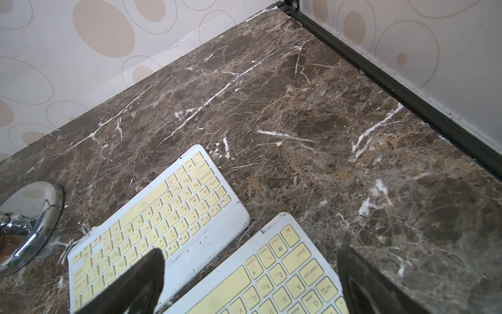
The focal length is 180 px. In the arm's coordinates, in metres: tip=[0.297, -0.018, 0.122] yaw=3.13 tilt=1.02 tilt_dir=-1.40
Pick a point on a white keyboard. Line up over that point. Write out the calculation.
White keyboard: pixel (187, 212)
Where the gripper would land: (279, 260)
Error right in the picture ≈ -0.119 m
Error up in the picture ≈ 0.053 m
Picture right, in the arm's axes = (cos(yaw), sin(yaw)) = (cos(3.13), sin(3.13)) = (-1.000, 0.012)
Picture up, in the arm's axes = (-sin(yaw), cos(yaw)) = (-0.012, -1.000)
Move = error right × picture right + error up × picture up = -0.119 × (-1.000, 0.012) + 0.053 × (-0.012, -1.000) = (0.118, -0.054) m
Goal = tip + move = (0.297, -0.018) + (0.118, -0.054) = (0.415, -0.072) m
Length of the move = √(0.118² + (-0.054)²) = 0.130 m
Lined up before the move (within 0.02 m)? 0.130 ≥ 0.02, so no
